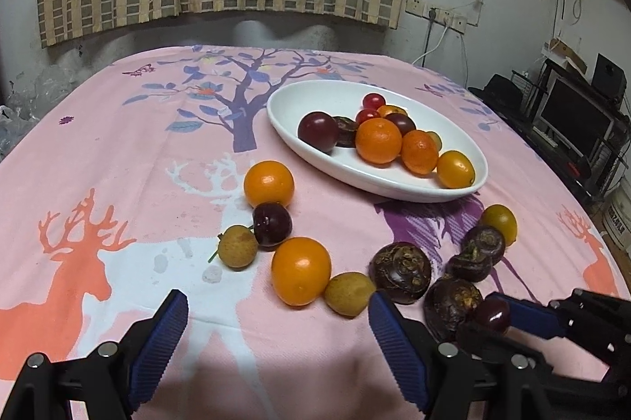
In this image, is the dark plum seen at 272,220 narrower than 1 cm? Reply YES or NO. NO.
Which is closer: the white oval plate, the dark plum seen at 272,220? dark plum
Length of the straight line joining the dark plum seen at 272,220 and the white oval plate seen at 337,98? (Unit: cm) 26.2
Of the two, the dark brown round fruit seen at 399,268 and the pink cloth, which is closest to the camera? pink cloth
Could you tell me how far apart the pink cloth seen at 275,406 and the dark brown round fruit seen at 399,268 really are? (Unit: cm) 10.8
